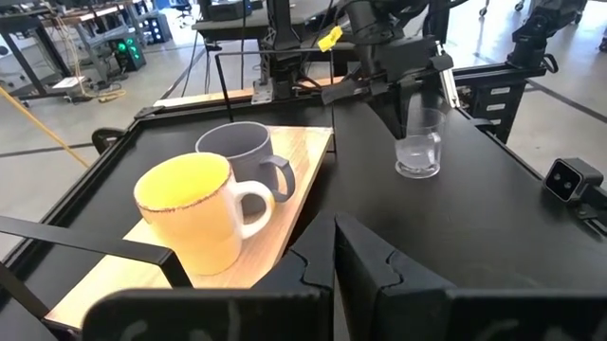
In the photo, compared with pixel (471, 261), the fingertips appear higher.
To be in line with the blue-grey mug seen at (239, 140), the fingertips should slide 9 cm to the left.
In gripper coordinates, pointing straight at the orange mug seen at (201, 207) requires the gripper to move down.
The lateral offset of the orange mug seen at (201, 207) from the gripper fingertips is 9 cm to the left.
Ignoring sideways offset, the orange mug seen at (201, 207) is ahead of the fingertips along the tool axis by 12 cm.
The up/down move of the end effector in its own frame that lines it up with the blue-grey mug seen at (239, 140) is 4 cm down.
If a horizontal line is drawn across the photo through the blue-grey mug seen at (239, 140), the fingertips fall below it.
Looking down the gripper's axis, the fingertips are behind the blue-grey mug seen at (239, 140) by 28 cm.
